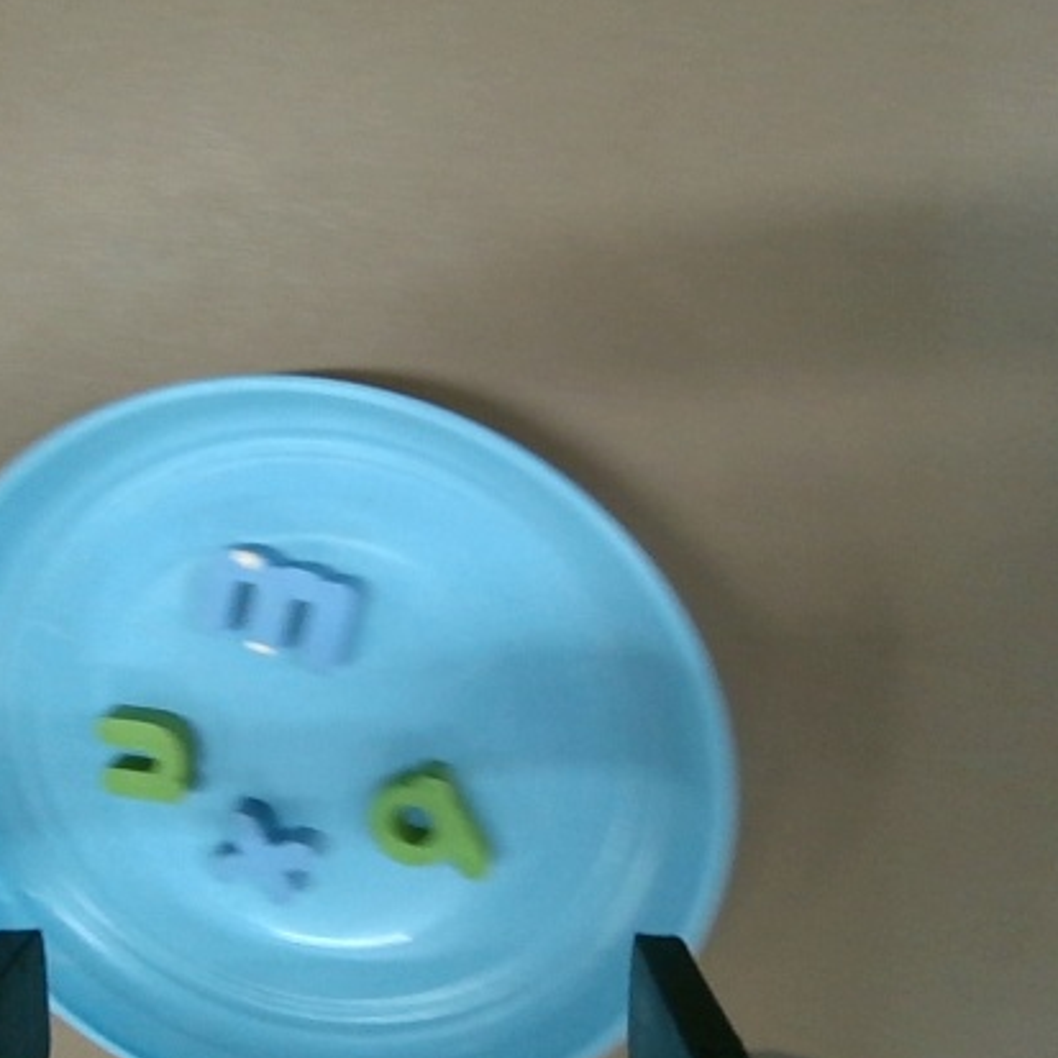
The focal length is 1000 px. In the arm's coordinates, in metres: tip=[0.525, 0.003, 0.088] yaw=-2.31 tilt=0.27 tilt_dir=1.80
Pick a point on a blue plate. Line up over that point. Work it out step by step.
Blue plate: pixel (308, 708)
Where the gripper would land: (414, 755)
Error right in the image: about -0.026 m
Error up in the image: about 0.011 m
Image right, in the arm's axes = (cos(yaw), sin(yaw)) = (cos(-2.31), sin(-2.31)) = (-0.674, -0.739)
Image up, in the arm's axes = (-sin(yaw), cos(yaw)) = (0.739, -0.674)
Move = error right * image right + error up * image up = -0.026 * (-0.674, -0.739) + 0.011 * (0.739, -0.674) = (0.026, 0.012) m
New position = tip + move = (0.525, 0.003) + (0.026, 0.012) = (0.551, 0.015) m
Distance to move = sqrt(0.026^2 + 0.012^2) = 0.029 m
Lined up to begin with (within 0.02 m)? 0.029 >= 0.02, so no
